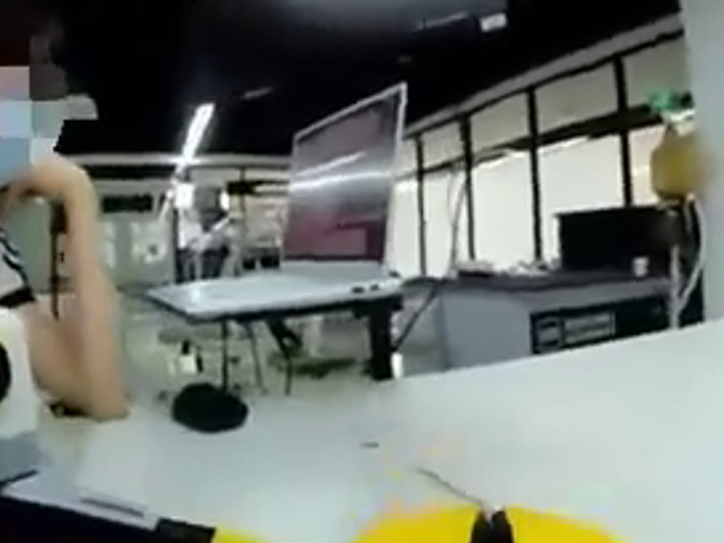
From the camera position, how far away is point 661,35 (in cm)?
326.5

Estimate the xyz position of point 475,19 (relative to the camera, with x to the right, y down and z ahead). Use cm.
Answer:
(12.3, -29.3, 59.9)

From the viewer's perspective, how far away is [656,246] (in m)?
2.492

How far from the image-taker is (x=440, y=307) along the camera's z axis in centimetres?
273.2

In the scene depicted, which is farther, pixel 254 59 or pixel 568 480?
pixel 254 59

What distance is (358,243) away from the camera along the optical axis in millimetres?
722

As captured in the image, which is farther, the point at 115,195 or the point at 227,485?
the point at 115,195

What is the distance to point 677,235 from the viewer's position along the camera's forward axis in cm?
240.5

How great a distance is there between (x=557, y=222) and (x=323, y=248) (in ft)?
11.680

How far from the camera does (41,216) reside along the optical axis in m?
2.986

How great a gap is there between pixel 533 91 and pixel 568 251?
5.385 feet

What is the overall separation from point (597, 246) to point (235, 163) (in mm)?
3726

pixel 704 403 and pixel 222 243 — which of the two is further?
pixel 222 243

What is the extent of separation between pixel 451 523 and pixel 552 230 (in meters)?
4.544

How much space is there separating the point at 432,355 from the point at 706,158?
1.768 meters

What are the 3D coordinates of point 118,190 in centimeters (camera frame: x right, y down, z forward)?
(-268.6, -83.9, 570.4)

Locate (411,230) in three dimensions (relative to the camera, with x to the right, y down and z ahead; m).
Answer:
(0.500, -0.419, 5.719)

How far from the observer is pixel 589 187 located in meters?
4.017

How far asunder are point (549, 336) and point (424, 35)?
6.170 feet

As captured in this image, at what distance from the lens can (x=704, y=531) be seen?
0.257 meters

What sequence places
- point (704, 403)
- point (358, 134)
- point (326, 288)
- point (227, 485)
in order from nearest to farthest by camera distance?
point (227, 485) → point (704, 403) → point (326, 288) → point (358, 134)

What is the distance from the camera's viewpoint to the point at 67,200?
544 mm

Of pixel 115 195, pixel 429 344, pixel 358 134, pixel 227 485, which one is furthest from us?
pixel 115 195
